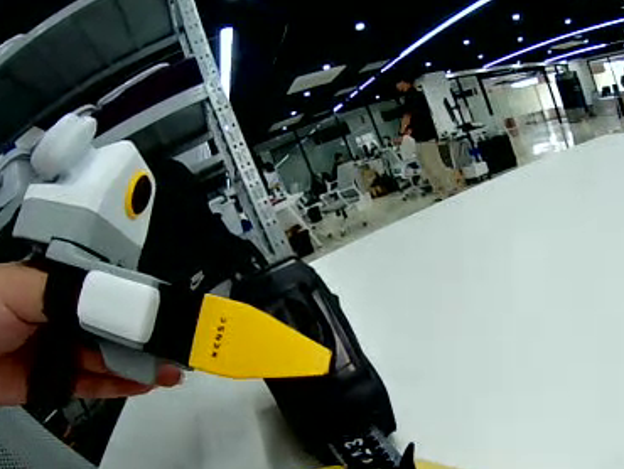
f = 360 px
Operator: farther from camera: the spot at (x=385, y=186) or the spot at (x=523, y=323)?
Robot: The spot at (x=385, y=186).
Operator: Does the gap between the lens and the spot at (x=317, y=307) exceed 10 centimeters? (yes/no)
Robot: Yes.
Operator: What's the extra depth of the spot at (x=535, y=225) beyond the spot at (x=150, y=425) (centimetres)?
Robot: 6 centimeters.
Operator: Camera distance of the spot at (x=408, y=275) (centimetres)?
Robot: 33 centimeters.
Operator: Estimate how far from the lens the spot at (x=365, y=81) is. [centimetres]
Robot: 551 centimeters.
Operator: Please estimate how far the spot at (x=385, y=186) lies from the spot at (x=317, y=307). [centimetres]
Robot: 528 centimeters.
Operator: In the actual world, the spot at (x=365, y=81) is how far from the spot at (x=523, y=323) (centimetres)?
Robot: 596 centimeters.
